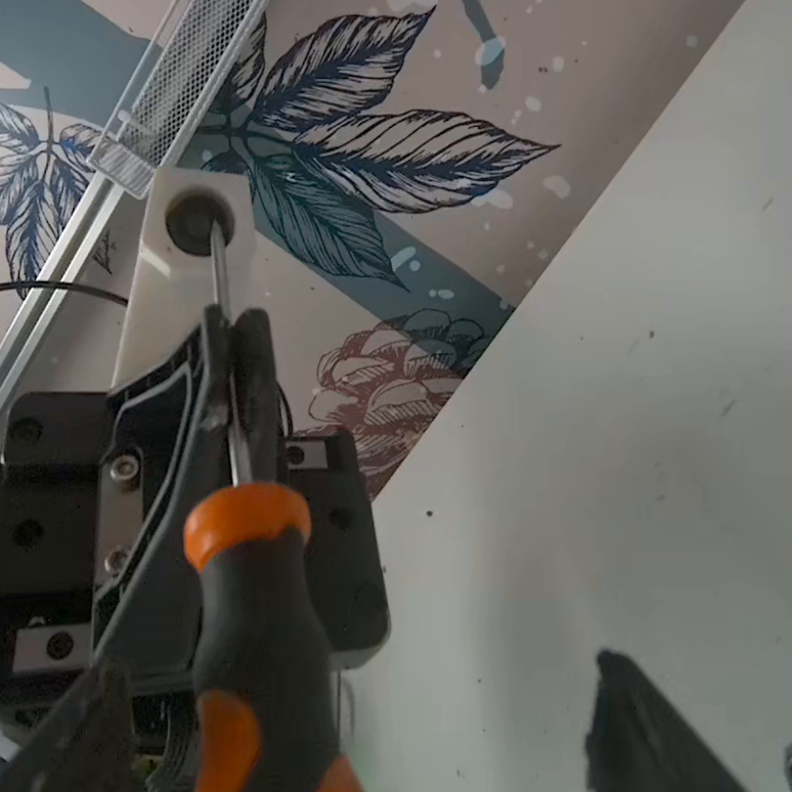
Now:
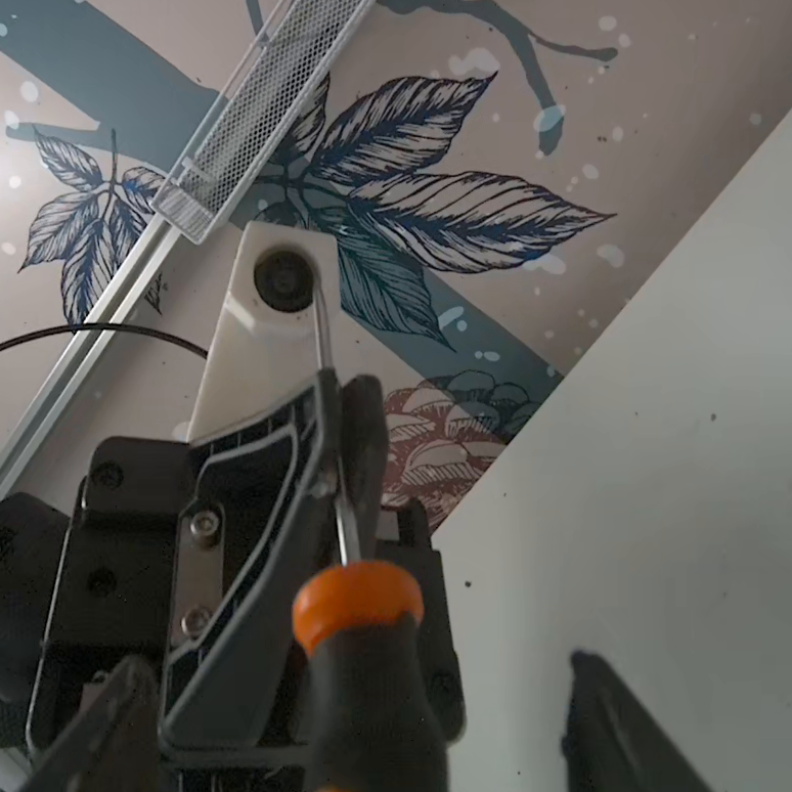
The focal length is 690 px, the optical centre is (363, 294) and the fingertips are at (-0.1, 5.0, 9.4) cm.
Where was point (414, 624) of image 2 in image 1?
[300, 538]
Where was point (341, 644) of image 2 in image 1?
[227, 560]
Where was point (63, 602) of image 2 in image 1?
out of view
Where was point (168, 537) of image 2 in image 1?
[91, 485]
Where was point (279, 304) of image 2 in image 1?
[194, 249]
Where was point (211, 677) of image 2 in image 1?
[131, 609]
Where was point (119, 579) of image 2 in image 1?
[45, 528]
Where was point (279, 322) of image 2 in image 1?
[194, 267]
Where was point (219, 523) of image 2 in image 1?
[139, 466]
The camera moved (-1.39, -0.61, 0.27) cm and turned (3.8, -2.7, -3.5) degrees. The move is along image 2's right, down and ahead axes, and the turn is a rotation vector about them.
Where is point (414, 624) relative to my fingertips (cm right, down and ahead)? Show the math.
Match in image 1: (300, 538)
Lens distortion: small
Corrected for the turn = (300, 538) rotated by (-3.8, 2.7, 3.5) degrees = (315, 586)
Disparity in x = 315 - 414 = -99 px
Pixels from centre = 315 - 363 = -48 px
Depth = (focal length * move right - pixels from centre * move ahead) / disparity = (690 * (-1.39) - (-48) * 0.27) / (-99) = (-959.1 - (-12.96)) / (-99) = -946.14 / (-99) = 9.6 cm
Right of the camera ≈ 0.7 cm
Down from the camera ≈ 4.3 cm
From the fingertips = (right, down, depth) - fingertips = (0.7, 4.3, 9.6) - (-0.1, 5.0, 9.4) = (0.8, -0.7, 0.2) cm
Is that point where the fingertips would close? yes
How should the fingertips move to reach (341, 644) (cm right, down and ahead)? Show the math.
Match in image 1: (227, 560)
Lens distortion: small
Corrected for the turn = (227, 560) rotated by (-3.8, 2.7, 3.5) degrees = (240, 603)
Disparity in x = 240 - 341 = -101 px
Pixels from centre = 240 - 363 = -123 px
Depth = (focal length * move right - pixels from centre * move ahead) / disparity = (690 * (-1.39) - (-123) * 0.27) / (-101) = (-959.1 - (-33.21)) / (-101) = -925.89 / (-101) = 9.2 cm
Right of the camera ≈ -0.3 cm
Down from the camera ≈ 4.4 cm
From the fingertips = (right, down, depth) - fingertips = (-0.3, 4.4, 9.2) - (-0.1, 5.0, 9.4) = (-0.2, -0.6, -0.2) cm
Is that point where the fingertips would close? yes
